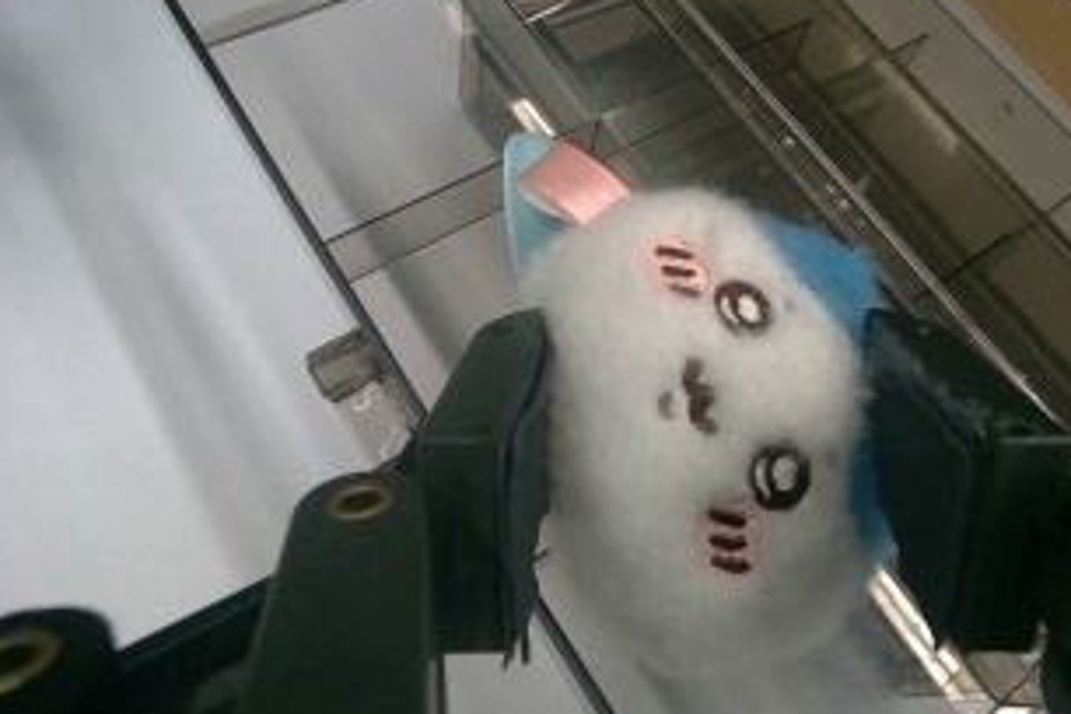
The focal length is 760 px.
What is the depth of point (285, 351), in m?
0.219
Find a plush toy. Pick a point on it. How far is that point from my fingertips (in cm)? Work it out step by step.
Where the fingertips would meet: pixel (702, 377), depth ≈ 11.2 cm
Plush toy: pixel (719, 526), depth ≈ 8.5 cm
Ahead = object depth − fingertip depth = 8.5 − 11.2 = -2.7 cm
Right of the fingertips ≈ 0.0 cm
Down from the fingertips ≈ 1.5 cm
Straight-line distance = √(ahead² + right² + down²) = √((-2.7)² + 0.0² + 1.5²) = 3.1 cm
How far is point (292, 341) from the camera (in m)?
0.221
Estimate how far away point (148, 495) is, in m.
0.194
